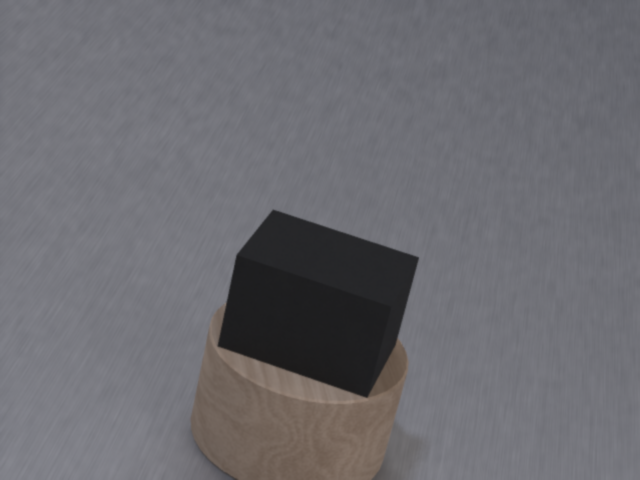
Question: If I'm looking through this camera, how far away is the block at (317,302) in centimetres?
Answer: roughly 38.5 cm

Question: Which sits closer to the camera, the point at (477,43) or the point at (364,470), in this frame?
Answer: the point at (364,470)

Question: What is the distance between the camera and the point at (416,319) in centimetres?
Answer: roughly 48.9 cm

Question: distance from camera to the point at (596,93) in centimetres?
Answer: roughly 68.8 cm

Question: What's the camera depth reading for the point at (111,423) in centimetres?
Answer: roughly 41.2 cm

Question: The point at (286,270) and the block at (317,302): distance in centimetres?
Answer: roughly 1.1 cm

Question: Give me the depth of the point at (286,270). [centimetres]
Answer: roughly 38.4 cm

